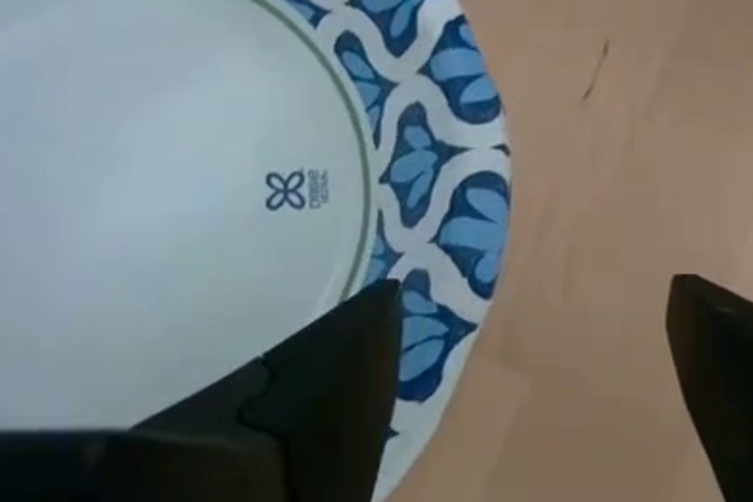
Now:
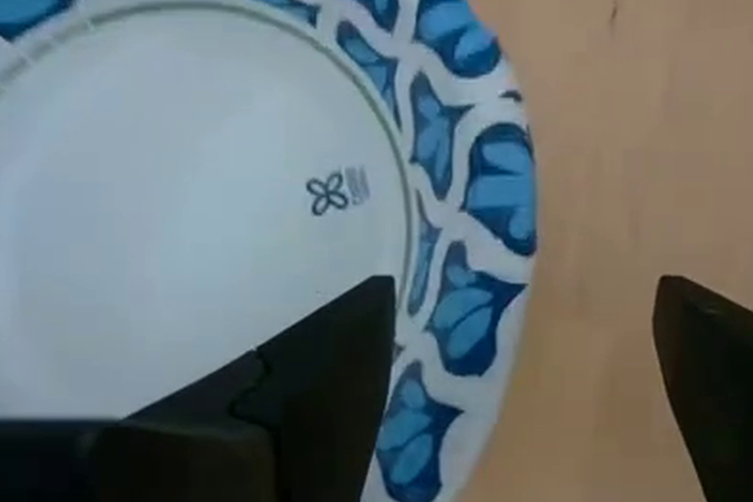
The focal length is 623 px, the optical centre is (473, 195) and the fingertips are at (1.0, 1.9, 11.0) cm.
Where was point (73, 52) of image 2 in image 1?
out of view
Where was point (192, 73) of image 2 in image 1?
[172, 36]
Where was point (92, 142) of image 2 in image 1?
[44, 77]
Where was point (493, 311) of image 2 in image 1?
[445, 343]
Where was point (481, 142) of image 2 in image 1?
[466, 185]
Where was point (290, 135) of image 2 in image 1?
[260, 126]
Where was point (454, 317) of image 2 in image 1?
[406, 342]
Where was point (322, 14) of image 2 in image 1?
[328, 19]
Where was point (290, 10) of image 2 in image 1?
[294, 5]
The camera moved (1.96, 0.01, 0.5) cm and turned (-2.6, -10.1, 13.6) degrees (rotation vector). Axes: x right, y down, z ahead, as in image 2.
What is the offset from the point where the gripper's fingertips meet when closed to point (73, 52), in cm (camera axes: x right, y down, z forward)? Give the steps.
In image 1: out of view, so can't triangulate
Depth ≈ 17.1 cm
Right of the camera = (x − centre x) × depth / focal length = (73 − 473) × 17.1 / 623 = -11.0 cm
Down from the camera = (y − centre y) × depth / focal length = (52 − 195) × 17.1 / 623 = -3.9 cm
From the fingertips = (right, down, depth) − fingertips = (-11.0, -3.9, 17.1) − (1.0, 1.9, 11.0) = (-12.0, -5.8, 6.1) cm
If I closed now, would that point be between the fingertips? no
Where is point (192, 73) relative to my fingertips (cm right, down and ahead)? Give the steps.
In image 1: (172, 36)
Lens distortion: small
Without the rotation = (172, 36) rotated by (2.6, 10.1, -13.6) degrees = (265, 77)
Disparity in x = 265 − 192 = 73 px
Pixels from centre = 265 − 473 = -208 px
Depth = (focal length × move right − pixels from centre × move ahead) / disparity = (623 × 1.96 − (-208) × 0.5) / 73 = (1221.08 − (-104)) / 73 = 1325.08 / 73 = 18.2 cm
Right of the camera = (x − centre x) × depth / focal length = (192 − 473) × 18.2 / 623 = -8.2 cm
Down from the camera = (y − centre y) × depth / focal length = (73 − 195) × 18.2 / 623 = -3.6 cm
From the fingertips = (right, down, depth) − fingertips = (-8.2, -3.6, 18.2) − (1.0, 1.9, 11.0) = (-9.2, -5.5, 7.2) cm
If I closed now, would that point be between the fingertips? no
